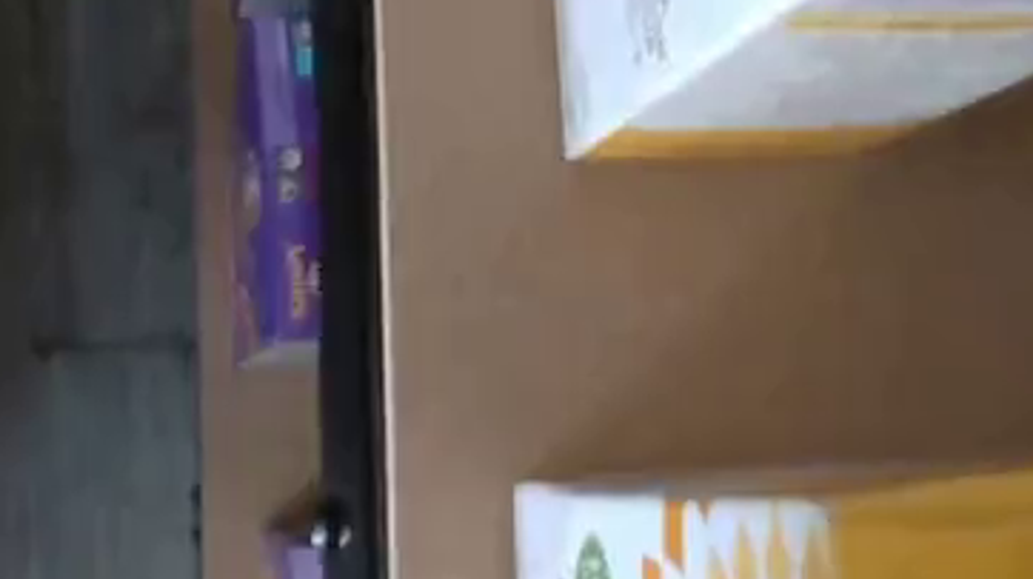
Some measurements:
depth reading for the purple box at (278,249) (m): 0.70
